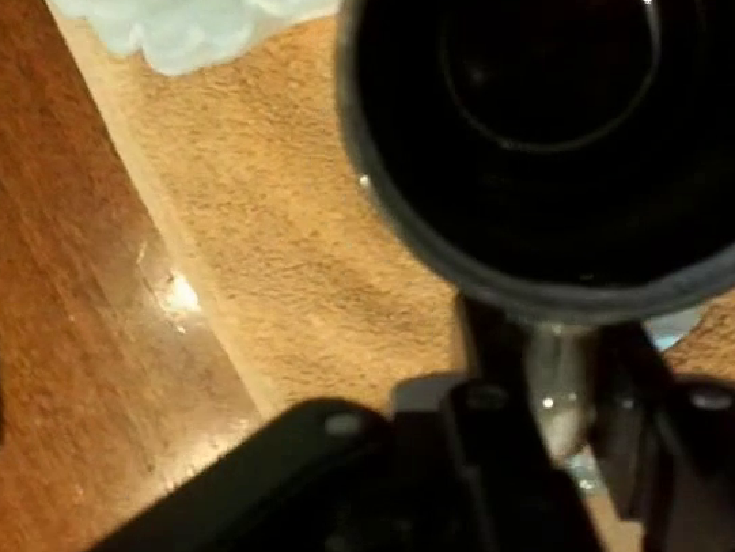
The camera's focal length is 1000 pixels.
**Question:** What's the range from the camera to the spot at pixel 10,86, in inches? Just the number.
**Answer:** 13.0

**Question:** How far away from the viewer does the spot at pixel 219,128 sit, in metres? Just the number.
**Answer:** 0.319

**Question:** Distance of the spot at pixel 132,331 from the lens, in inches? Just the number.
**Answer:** 13.6

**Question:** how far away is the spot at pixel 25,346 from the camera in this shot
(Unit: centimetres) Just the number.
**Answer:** 35.0

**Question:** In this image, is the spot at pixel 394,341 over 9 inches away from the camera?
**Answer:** Yes.

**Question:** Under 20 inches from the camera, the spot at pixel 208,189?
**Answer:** Yes.

